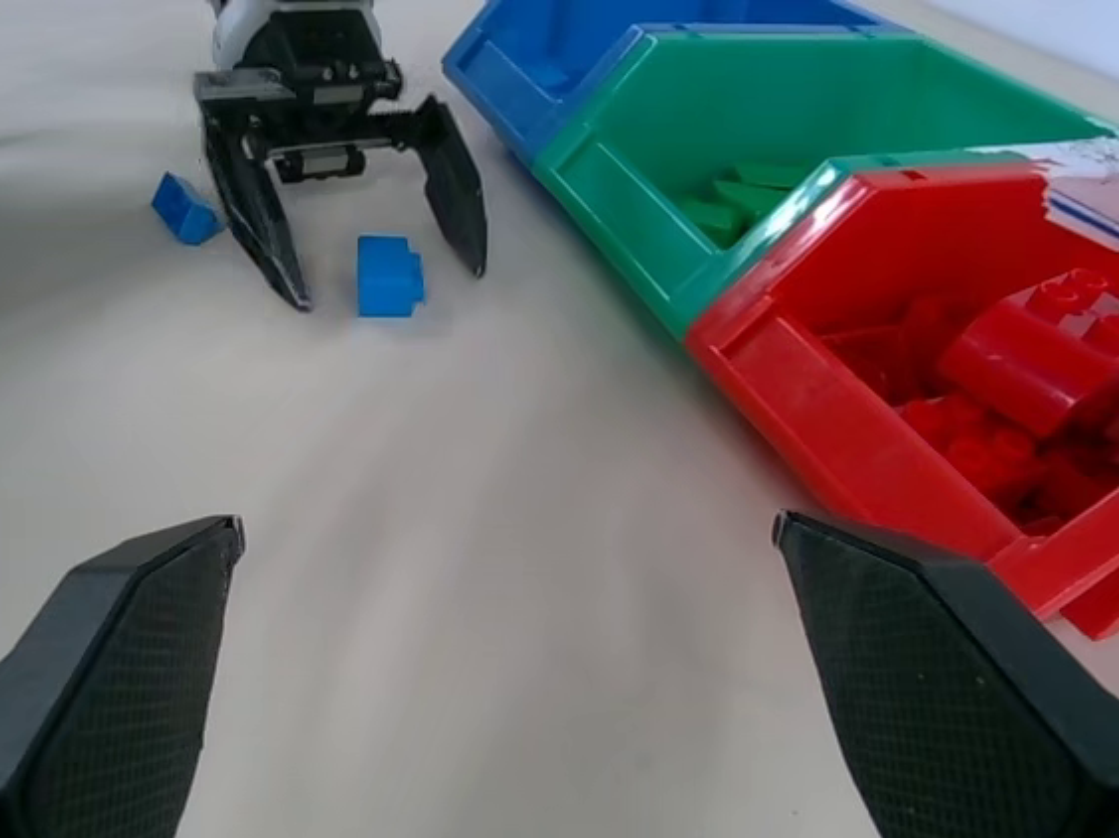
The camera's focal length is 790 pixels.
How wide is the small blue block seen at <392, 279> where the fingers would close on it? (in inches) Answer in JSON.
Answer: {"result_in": 0.9}
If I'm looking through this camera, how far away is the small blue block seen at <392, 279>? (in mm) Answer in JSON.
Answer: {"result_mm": 271}
